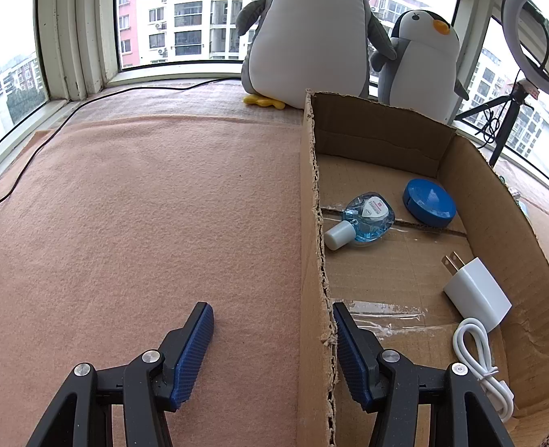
Q1. Distance from camera to the point at (369, 180) minus distance to the point at (73, 303): what is it?
A1. approx. 9.9 centimetres

Q2. Distance of the point at (110, 354) from the lens?
A2. approx. 9.7 centimetres

Q3. Can you see whether the point at (288, 217) or the point at (171, 134) is farther from the camera?
A3. the point at (171, 134)

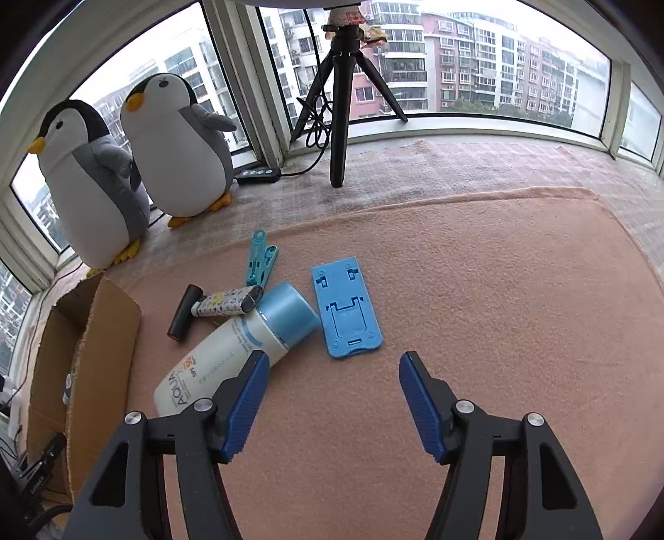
Q4. Distance of the point at (457, 241) from the lens?
A4. approx. 20.5 centimetres

Q5. Can you see whether the point at (269, 201) or the point at (259, 262) is farther from the camera?
A5. the point at (269, 201)

